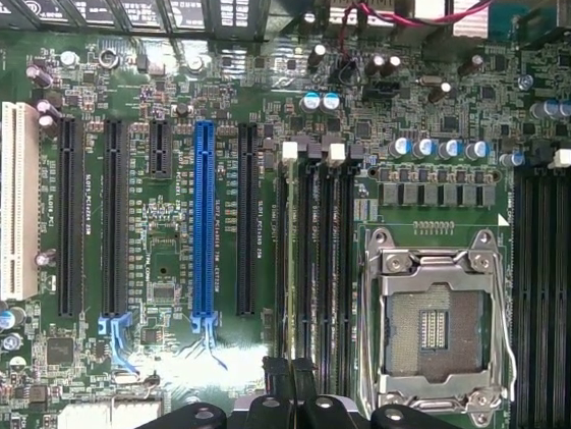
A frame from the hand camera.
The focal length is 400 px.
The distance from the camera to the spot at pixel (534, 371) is 21.2cm.
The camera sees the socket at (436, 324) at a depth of 20.5cm.
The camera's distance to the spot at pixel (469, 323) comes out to 20.8cm.
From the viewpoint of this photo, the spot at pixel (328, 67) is 20.2cm away.
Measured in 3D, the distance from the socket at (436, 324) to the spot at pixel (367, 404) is 5.3cm.
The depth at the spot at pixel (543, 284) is 21.4cm.
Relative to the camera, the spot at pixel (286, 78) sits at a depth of 20.0cm.
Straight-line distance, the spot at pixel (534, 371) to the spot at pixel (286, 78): 19.9cm.
